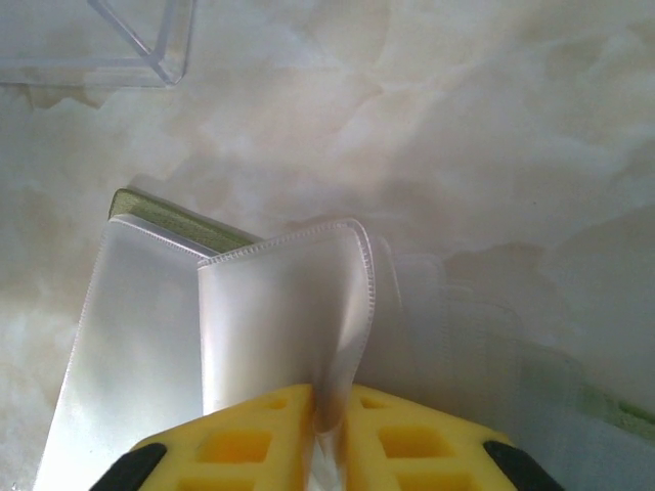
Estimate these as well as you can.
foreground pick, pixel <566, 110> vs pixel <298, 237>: pixel <566, 110>
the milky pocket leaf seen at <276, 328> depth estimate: 10.1 centimetres
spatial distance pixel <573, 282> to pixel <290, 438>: 6.0 centimetres
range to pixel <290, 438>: 6.6 centimetres
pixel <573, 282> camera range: 7.7 centimetres
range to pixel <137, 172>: 12.3 centimetres
